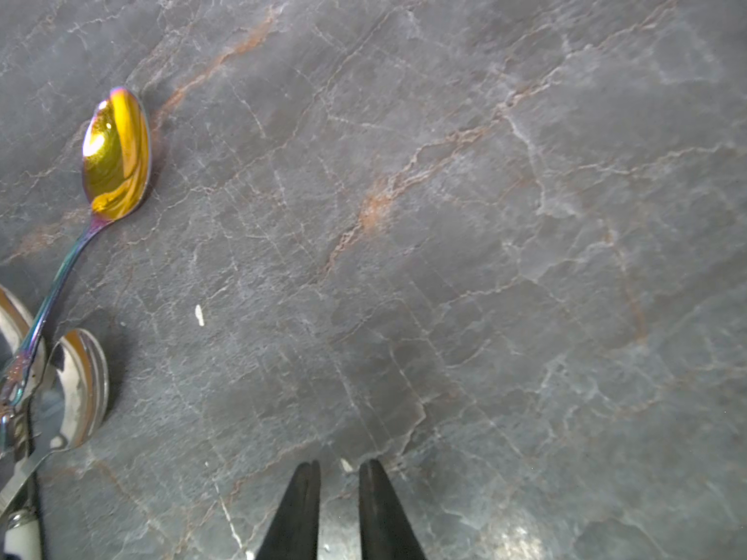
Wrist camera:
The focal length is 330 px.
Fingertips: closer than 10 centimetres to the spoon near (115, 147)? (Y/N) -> N
